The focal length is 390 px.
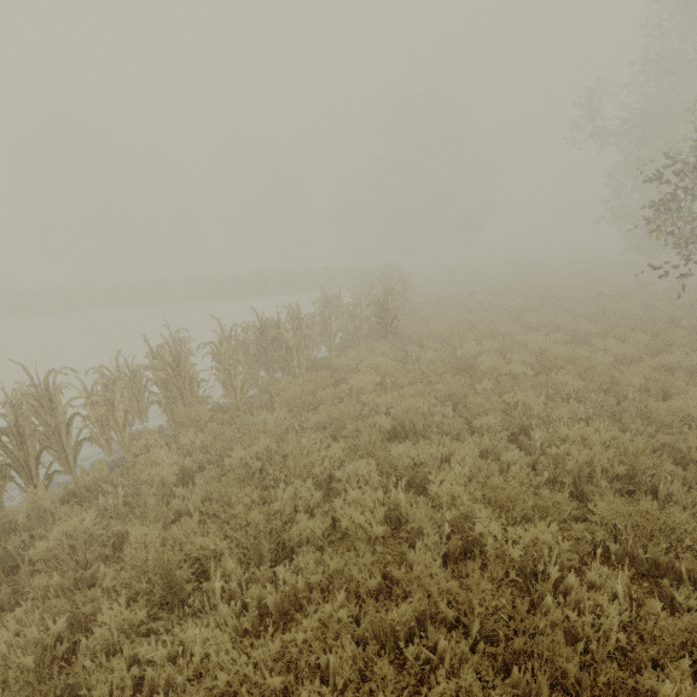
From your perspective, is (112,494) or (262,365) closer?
(112,494)

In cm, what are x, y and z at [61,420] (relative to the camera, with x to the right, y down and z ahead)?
(-470, 118, 635)

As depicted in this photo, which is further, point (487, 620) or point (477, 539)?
point (477, 539)

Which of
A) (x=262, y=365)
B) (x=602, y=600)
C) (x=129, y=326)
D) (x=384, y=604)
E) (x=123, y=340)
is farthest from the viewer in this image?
(x=129, y=326)

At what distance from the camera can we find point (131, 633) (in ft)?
10.9

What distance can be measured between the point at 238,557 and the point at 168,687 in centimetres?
127

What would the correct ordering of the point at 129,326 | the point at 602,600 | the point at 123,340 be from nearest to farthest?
the point at 602,600, the point at 123,340, the point at 129,326

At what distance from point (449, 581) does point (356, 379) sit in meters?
4.81

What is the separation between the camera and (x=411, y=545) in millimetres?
4371

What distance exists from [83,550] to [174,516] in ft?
3.13

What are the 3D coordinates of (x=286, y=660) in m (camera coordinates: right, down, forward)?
(-0.52, 2.64, 3.24)

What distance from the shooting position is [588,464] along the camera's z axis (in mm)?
4992

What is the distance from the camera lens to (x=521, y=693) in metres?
2.70

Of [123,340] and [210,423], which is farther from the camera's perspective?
[123,340]

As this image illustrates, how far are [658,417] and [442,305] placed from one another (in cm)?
1048

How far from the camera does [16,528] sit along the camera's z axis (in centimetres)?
480

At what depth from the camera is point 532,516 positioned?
4276 millimetres

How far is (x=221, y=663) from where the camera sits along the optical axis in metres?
2.74

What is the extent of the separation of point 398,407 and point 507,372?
3343 millimetres

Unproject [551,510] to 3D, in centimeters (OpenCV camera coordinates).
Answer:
(229, 183, 431)
